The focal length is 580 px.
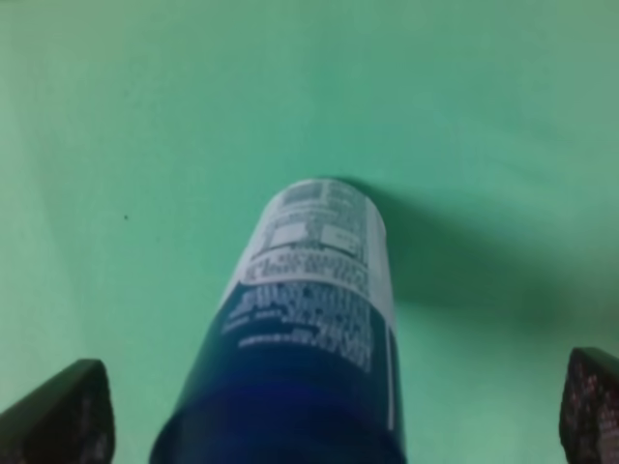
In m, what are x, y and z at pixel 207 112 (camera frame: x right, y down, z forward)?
(-0.039, -0.049, 0.230)

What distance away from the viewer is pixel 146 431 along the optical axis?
0.911 feet

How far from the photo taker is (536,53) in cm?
21.4

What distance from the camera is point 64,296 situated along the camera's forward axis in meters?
0.259

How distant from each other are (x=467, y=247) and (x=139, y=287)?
0.140m

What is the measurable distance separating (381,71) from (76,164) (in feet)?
0.421

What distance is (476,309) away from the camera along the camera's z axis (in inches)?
9.66

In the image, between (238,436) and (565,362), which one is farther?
(565,362)

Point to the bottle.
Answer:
(318, 320)

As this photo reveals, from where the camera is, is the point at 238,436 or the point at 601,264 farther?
the point at 601,264

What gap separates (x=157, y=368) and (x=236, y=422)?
18.9 centimetres

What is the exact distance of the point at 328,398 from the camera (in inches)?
3.70

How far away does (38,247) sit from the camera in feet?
0.831

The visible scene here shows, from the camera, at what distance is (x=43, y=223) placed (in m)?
0.250

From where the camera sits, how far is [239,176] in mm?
237

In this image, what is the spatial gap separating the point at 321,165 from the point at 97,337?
12.9cm

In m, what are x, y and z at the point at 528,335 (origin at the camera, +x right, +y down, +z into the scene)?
(0.093, 0.042, 0.247)
